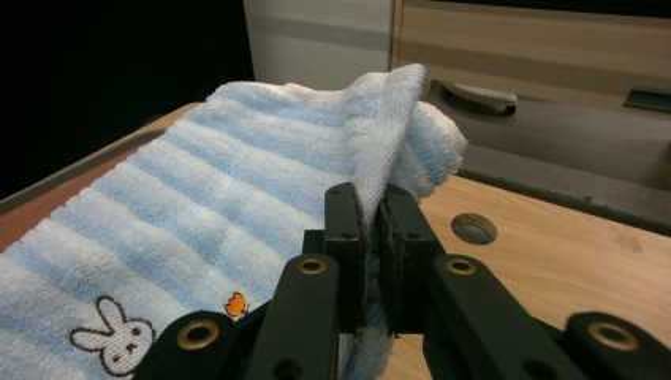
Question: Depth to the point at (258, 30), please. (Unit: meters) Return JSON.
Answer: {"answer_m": 1.57}

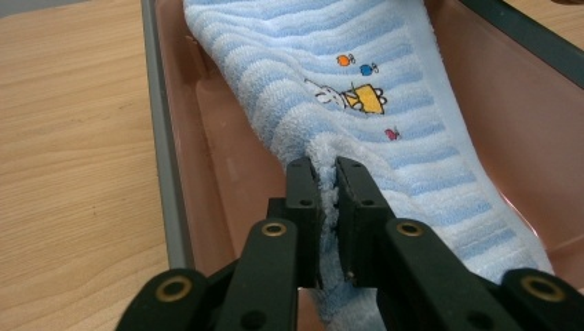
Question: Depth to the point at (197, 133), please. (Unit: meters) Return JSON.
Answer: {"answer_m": 0.20}

